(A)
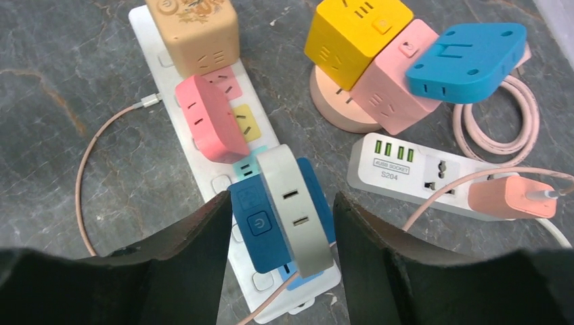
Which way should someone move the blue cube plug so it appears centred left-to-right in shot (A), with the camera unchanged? left
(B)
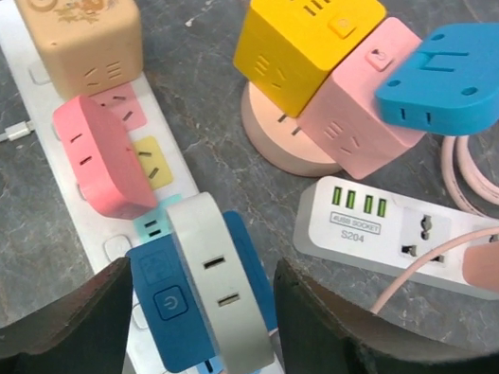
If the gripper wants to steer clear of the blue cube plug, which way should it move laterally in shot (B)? left
